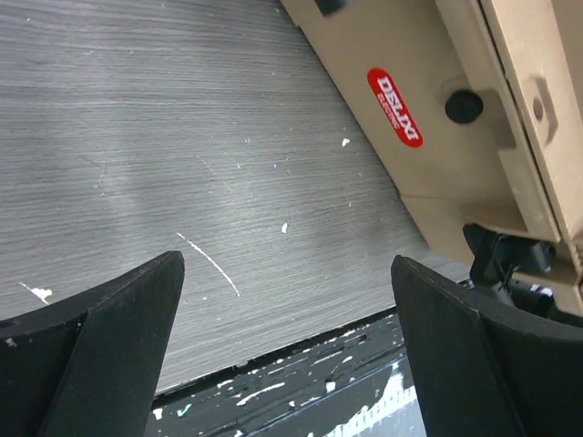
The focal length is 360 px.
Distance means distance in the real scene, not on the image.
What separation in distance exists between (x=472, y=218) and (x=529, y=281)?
69 mm

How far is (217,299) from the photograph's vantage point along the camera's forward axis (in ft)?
0.98

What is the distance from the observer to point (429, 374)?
4.30 inches

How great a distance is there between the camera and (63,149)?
0.23 meters

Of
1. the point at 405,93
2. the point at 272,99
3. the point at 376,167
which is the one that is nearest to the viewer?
the point at 405,93

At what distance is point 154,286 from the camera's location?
118 mm

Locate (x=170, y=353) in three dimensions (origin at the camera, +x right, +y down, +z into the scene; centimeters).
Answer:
(-9.7, 10.7, 28.4)

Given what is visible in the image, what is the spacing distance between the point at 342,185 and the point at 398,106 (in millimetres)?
92

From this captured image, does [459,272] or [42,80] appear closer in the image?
[42,80]

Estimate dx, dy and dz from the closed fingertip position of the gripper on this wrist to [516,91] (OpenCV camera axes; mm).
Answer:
(123, -86, 41)

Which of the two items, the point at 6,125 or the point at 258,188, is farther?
the point at 258,188

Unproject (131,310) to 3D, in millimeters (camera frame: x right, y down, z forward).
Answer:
(-46, 26, 101)

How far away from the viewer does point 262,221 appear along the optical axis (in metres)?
0.31

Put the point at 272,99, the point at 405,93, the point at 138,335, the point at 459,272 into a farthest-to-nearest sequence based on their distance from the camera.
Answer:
the point at 459,272 > the point at 272,99 > the point at 405,93 > the point at 138,335

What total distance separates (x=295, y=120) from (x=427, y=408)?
26.0 cm

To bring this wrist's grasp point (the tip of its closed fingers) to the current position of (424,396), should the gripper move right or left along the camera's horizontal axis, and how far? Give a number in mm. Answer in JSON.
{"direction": "right", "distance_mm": 45}

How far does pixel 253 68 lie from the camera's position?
294mm

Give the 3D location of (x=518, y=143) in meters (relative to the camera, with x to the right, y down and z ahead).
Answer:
(0.136, -0.046, 0.212)

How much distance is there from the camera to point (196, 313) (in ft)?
0.96

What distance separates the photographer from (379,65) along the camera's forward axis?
281 mm

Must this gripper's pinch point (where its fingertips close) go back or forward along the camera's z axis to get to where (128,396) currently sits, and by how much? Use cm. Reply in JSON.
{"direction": "back", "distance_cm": 5.0}

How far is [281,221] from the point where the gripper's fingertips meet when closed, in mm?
175

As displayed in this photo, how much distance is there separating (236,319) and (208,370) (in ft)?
0.16

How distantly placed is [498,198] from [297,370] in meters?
0.24

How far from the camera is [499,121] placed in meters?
0.22

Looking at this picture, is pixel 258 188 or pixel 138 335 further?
pixel 258 188
